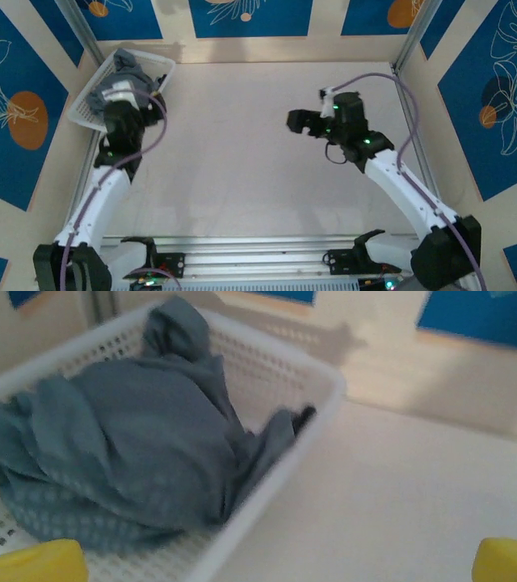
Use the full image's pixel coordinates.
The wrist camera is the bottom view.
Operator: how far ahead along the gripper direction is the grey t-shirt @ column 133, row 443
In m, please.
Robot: 0.206m
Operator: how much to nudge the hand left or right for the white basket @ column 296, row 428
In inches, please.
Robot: 0.7in to the right
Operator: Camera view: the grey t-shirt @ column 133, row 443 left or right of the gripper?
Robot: left
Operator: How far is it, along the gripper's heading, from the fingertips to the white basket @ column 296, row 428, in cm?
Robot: 23.9cm
